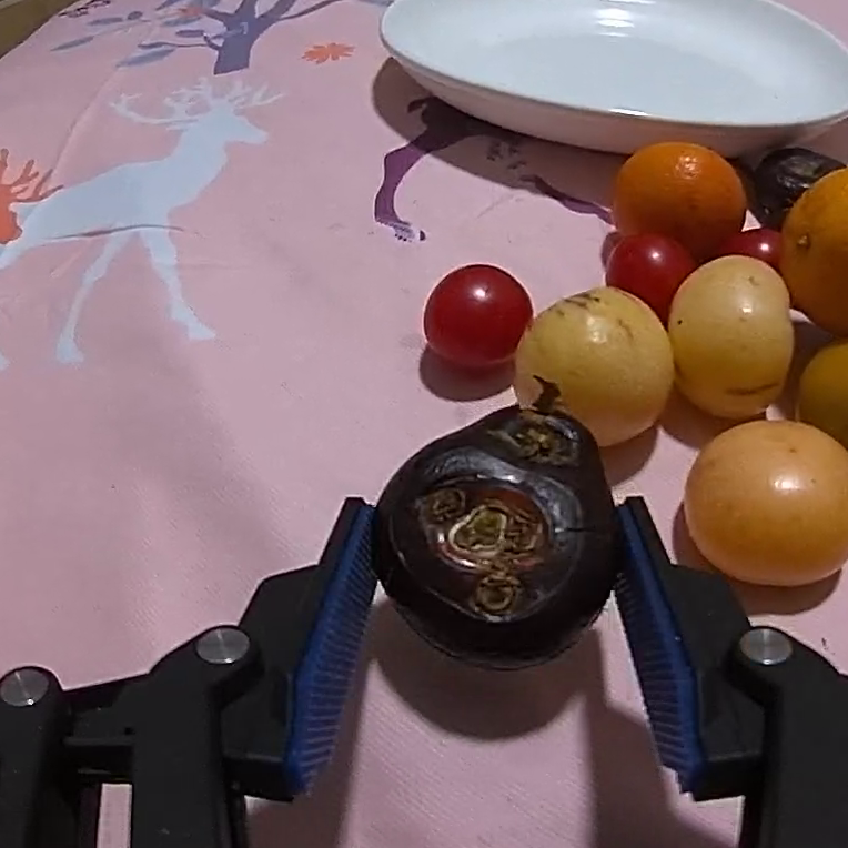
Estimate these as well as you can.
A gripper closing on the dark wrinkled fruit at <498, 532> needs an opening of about 41mm.
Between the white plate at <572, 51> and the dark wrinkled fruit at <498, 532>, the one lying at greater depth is the white plate.
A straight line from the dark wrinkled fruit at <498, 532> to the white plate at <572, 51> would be 326mm long.
